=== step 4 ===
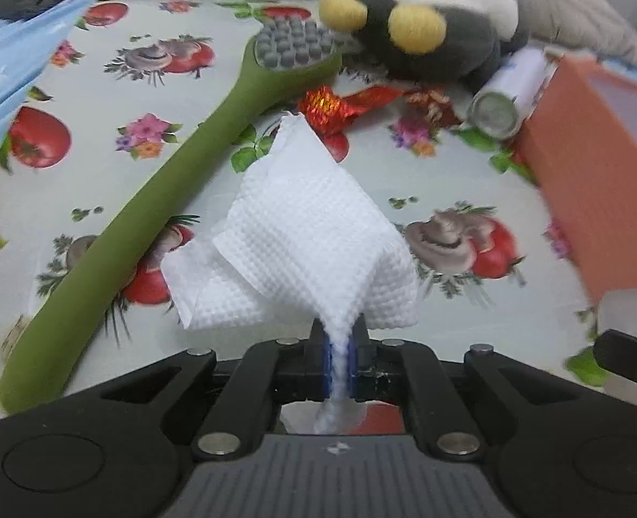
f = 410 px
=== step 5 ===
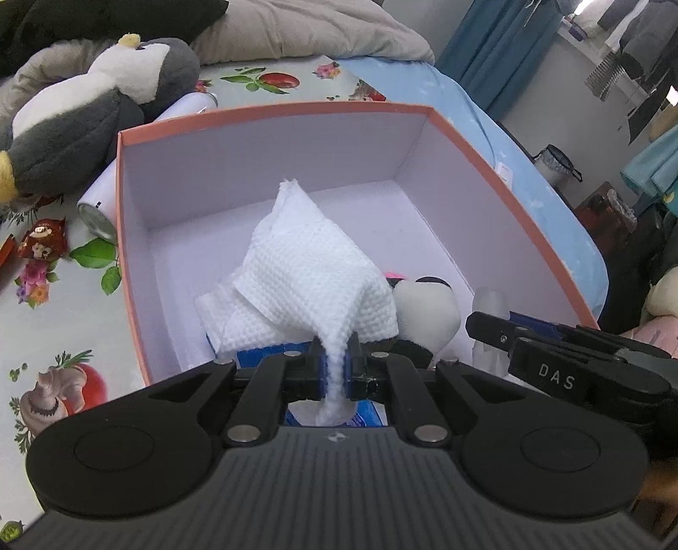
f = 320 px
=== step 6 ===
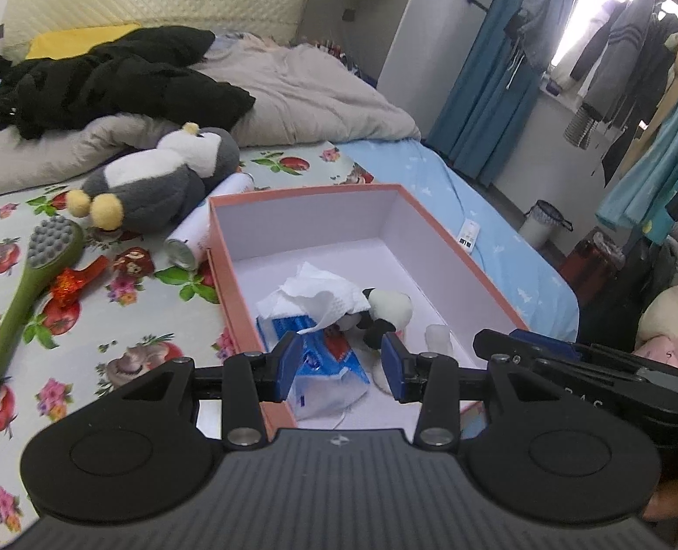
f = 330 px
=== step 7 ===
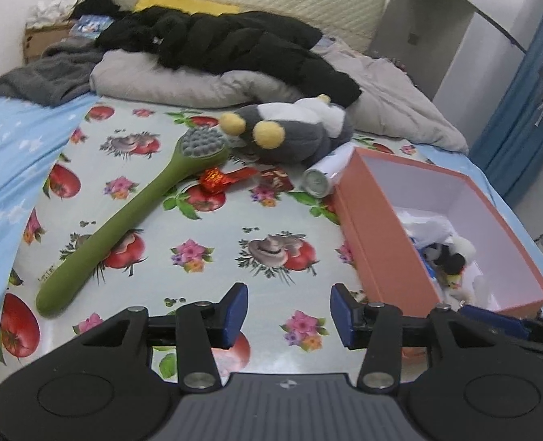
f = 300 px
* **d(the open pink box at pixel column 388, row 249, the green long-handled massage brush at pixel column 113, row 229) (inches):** 15
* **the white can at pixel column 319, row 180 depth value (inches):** 22
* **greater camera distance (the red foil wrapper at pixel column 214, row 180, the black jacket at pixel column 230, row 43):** black jacket
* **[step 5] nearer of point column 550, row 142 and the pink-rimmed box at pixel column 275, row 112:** pink-rimmed box at pixel column 275, row 112
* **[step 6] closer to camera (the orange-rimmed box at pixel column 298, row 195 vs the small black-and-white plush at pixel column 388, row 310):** small black-and-white plush
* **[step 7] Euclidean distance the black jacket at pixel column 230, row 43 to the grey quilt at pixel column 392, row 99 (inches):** 24
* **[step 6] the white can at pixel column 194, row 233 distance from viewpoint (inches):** 16
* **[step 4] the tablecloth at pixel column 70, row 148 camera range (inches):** 12
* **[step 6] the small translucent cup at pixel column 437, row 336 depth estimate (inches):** 17
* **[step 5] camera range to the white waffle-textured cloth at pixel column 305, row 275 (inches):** 6
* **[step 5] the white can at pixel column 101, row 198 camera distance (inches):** 8
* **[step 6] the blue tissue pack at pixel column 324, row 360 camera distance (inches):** 13
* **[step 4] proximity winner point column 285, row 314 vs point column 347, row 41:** point column 285, row 314
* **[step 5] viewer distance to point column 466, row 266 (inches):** 13
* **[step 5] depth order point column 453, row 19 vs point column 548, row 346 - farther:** point column 453, row 19
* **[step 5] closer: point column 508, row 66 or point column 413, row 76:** point column 413, row 76
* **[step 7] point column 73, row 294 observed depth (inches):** 12
